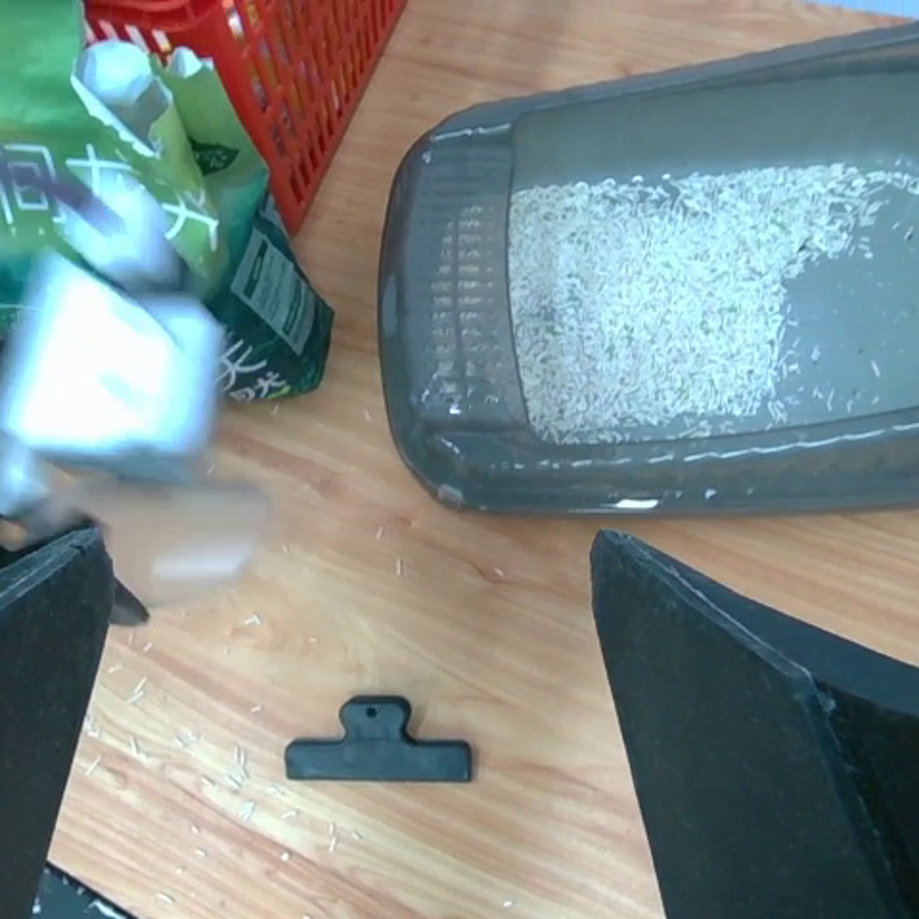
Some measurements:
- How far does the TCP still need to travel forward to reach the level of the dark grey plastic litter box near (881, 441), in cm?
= 15.1
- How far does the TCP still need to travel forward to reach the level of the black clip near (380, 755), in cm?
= 7.6
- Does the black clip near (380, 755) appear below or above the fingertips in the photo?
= below
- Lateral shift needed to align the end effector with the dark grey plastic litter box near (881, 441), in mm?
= right: 237
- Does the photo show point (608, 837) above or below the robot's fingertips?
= below
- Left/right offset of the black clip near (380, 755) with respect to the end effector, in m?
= right: 0.021
